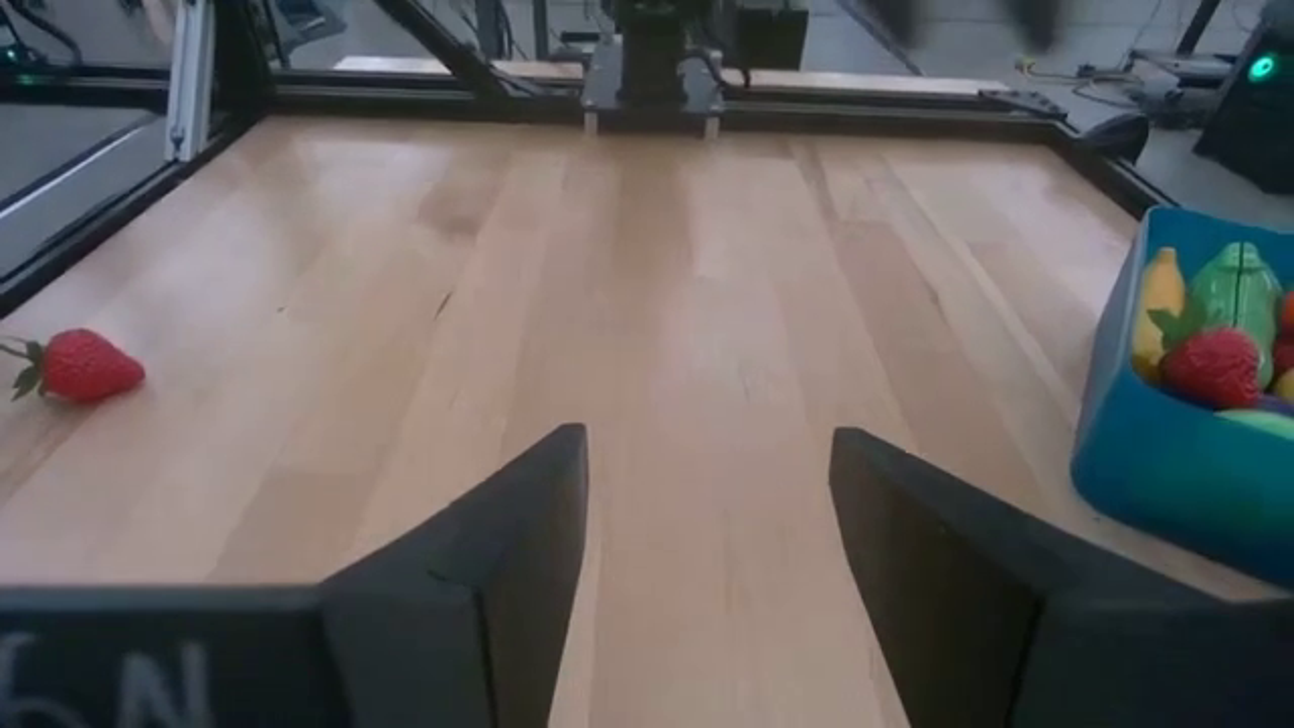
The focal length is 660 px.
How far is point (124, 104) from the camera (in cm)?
59.7
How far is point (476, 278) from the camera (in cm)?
40.1
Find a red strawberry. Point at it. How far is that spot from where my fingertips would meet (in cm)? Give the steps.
Where the fingertips would meet: pixel (707, 474), depth ≈ 10.9 cm
Red strawberry: pixel (83, 371), depth ≈ 29.4 cm
Forward = object depth - fingertip depth = 29.4 - 10.9 = 18.5 cm
Right of the fingertips ≈ -26.5 cm
Down from the fingertips ≈ -1.5 cm
Distance = sqrt(forward^2 + right^2 + down^2) = sqrt(18.5^2 + (-26.5)^2 + (-1.5)^2) = 32.4 cm
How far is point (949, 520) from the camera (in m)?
0.073
